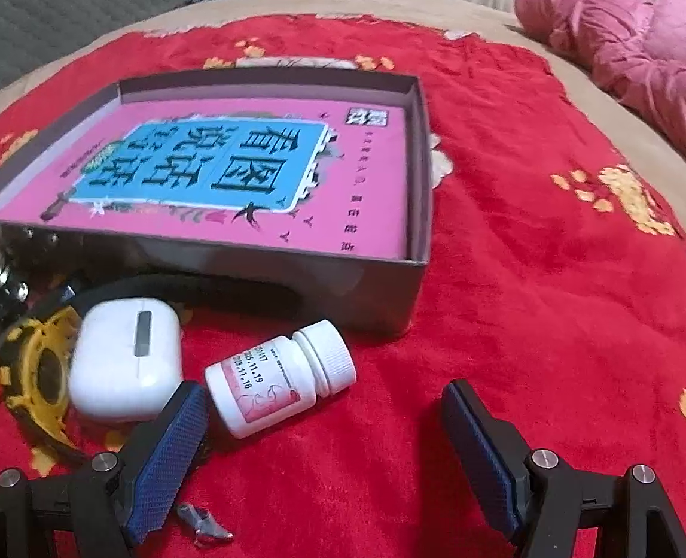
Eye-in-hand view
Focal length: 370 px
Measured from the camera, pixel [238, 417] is 10.5 centimeters away.
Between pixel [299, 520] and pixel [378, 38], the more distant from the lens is pixel [378, 38].
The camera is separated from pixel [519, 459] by 7.3 centimeters.
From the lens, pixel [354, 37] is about 45.7 centimeters away.
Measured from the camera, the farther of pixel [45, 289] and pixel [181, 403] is pixel [45, 289].
